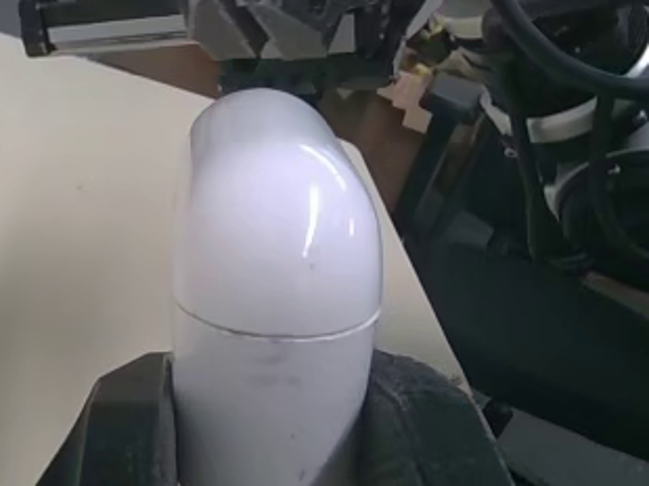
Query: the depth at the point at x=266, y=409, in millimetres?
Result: The camera is 77 millimetres from the point at x=266, y=409.
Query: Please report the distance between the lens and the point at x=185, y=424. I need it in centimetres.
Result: Depth: 8.0 centimetres.
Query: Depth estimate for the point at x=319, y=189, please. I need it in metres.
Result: About 0.078 metres from the camera.
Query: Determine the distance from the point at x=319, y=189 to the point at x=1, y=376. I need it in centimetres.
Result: That's roughly 23.1 centimetres.
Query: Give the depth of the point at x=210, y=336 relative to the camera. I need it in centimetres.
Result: 7.6 centimetres or so.
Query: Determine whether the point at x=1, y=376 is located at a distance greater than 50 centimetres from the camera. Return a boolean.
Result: False
